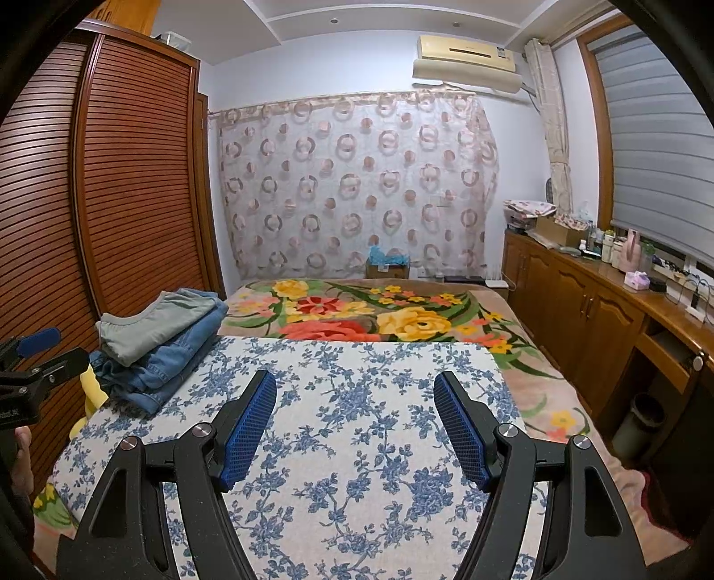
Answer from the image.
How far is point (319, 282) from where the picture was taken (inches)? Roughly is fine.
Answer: about 63 in
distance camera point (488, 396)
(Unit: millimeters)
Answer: about 363 mm
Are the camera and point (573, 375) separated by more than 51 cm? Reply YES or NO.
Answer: YES
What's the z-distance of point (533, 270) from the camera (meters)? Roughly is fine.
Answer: about 1.63 m
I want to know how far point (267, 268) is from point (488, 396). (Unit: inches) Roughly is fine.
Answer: about 88 in
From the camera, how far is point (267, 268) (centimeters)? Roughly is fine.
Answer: about 233 cm
